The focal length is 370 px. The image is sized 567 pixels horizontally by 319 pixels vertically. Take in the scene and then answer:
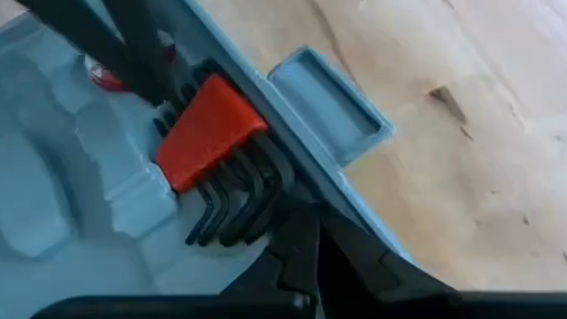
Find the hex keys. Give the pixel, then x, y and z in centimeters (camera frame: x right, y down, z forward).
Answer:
(248, 191), at (-1.1, 1.0, 11.5)

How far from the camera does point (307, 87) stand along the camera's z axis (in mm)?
112

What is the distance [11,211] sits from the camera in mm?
126

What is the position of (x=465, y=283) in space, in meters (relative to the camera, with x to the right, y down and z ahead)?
(0.055, 0.037, 0.109)

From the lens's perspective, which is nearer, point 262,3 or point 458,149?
point 458,149

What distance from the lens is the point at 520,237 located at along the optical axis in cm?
11.3

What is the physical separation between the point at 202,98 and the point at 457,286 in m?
0.099

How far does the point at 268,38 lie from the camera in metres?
0.152

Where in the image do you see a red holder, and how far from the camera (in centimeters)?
(208, 130), 11.7 centimeters

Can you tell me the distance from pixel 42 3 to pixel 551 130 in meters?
0.155

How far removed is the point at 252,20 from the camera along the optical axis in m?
0.156

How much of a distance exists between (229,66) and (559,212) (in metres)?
0.117

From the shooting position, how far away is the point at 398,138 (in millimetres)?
129

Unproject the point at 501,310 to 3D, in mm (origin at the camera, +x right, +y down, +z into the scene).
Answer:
(21, 14, 35)

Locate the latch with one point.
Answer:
(330, 99)

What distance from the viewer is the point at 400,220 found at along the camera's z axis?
0.118 metres

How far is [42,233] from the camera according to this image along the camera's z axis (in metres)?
0.123

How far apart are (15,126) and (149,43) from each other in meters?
0.086

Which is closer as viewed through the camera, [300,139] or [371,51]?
[300,139]

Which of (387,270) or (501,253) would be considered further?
(501,253)
